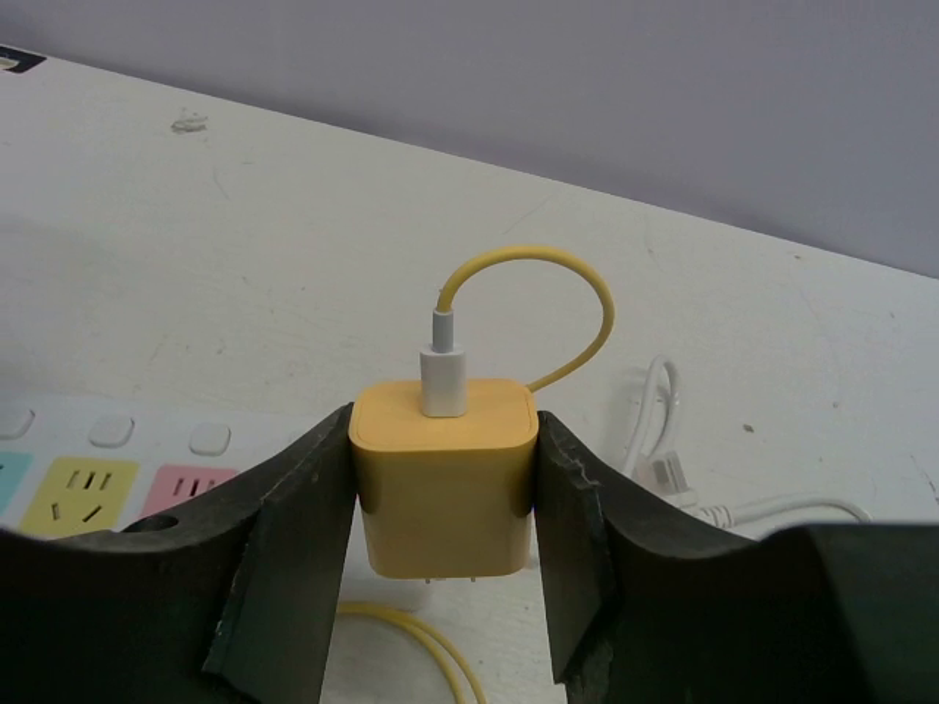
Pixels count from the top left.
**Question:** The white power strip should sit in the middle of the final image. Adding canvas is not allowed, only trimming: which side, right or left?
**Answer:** right

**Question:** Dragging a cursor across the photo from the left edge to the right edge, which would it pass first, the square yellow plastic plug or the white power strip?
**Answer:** the white power strip

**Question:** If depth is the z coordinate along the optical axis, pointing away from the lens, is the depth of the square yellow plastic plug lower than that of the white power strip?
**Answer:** yes

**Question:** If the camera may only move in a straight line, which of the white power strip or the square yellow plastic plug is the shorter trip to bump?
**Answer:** the square yellow plastic plug

